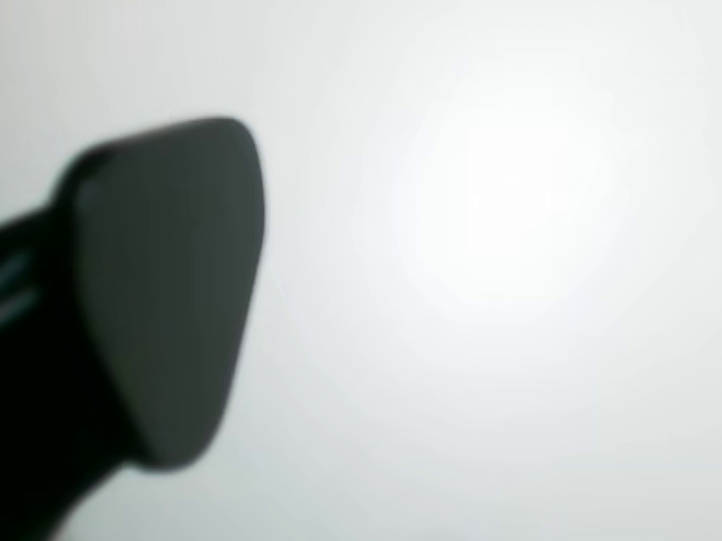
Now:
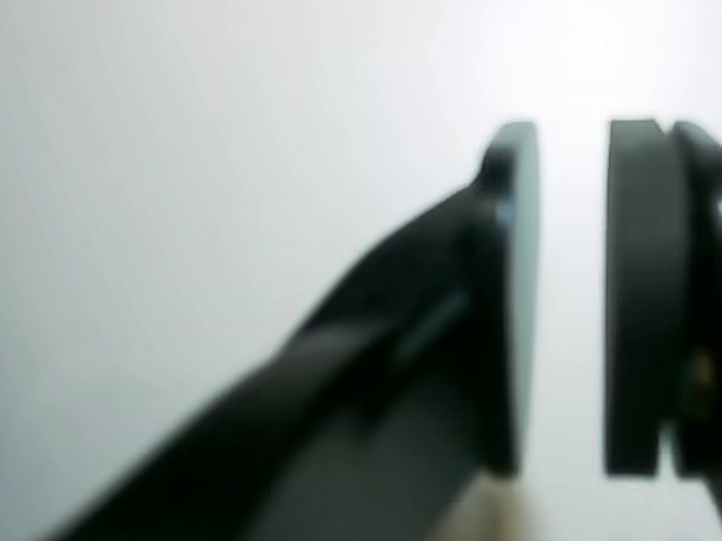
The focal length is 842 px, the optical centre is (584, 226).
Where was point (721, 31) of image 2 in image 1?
[680, 300]
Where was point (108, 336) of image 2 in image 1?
out of view
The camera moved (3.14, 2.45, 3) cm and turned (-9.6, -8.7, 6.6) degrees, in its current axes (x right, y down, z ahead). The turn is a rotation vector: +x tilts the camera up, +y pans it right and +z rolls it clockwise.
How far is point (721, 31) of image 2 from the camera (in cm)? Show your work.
Match in image 1: (680, 300)
Lens distortion: small
Corrected for the turn = (680, 300) rotated by (9.6, 8.7, -6.6) degrees = (813, 139)
Disparity in y = 139 - 31 = 108 px
Pixels from centre = 139 - 226 = -87 px
Depth = (focal length · move down - pixels from centre · move ahead) / disparity = (842 · 2.45 - (-87) · 3) / 108 = (2062.9 - (-261)) / 108 = 2323.9 / 108 = 21.5 cm
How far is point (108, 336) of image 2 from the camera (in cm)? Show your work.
Match in image 1: out of view, so can't triangulate
Depth by eye ≈ 17.7 cm
